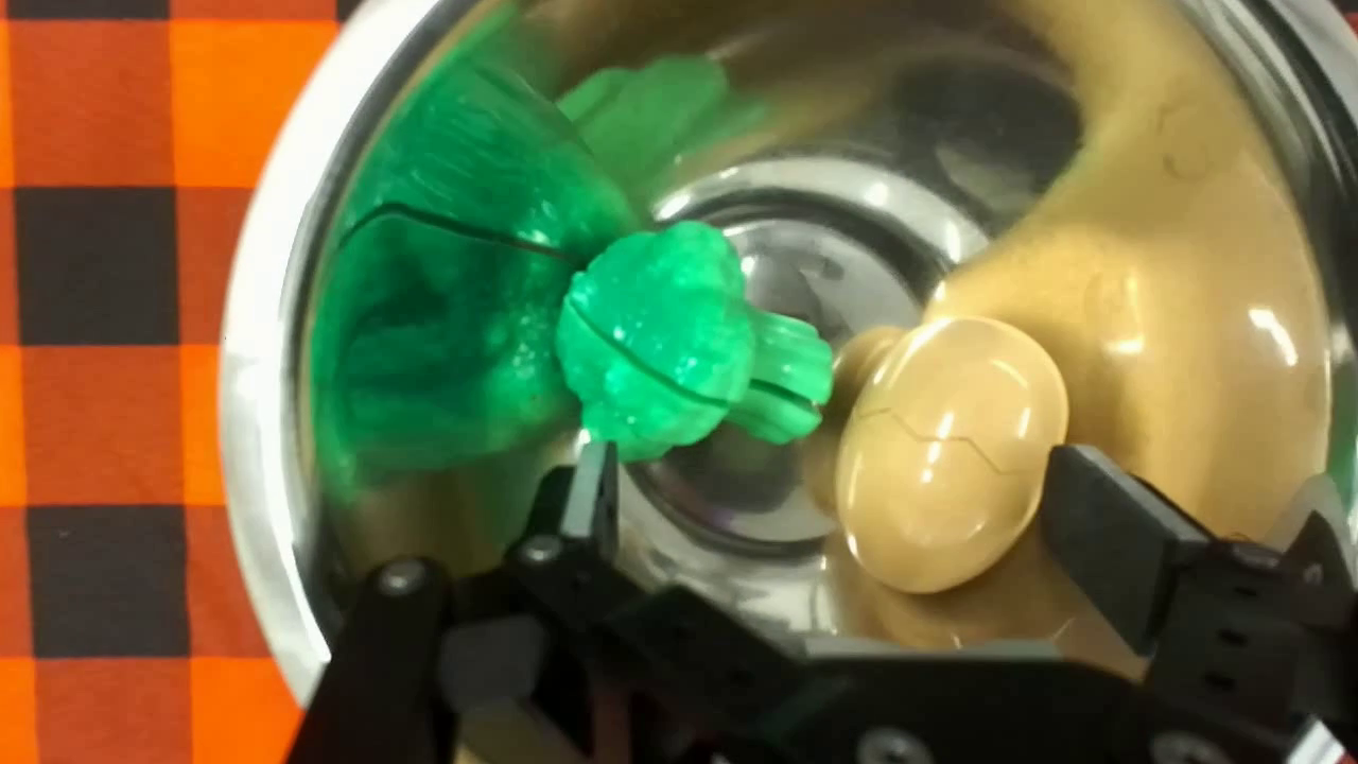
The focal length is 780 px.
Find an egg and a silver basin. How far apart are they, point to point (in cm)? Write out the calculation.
Egg: at (955, 455), depth ≈ 16.1 cm
Silver basin: at (260, 371), depth ≈ 12.9 cm
Gap in the image plane ≈ 12.8 cm
Depth gap = 16.1 - 12.9 = 3.2 cm
Straight-line distance = √(gap in the image plane² + depth gap²) = √(12.8² + 3.2²) = 13.2 cm
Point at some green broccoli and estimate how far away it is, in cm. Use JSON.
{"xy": [663, 339], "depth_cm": 15.9}
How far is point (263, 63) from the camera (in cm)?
19.9
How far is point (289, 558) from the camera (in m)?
0.131
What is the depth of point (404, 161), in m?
0.140
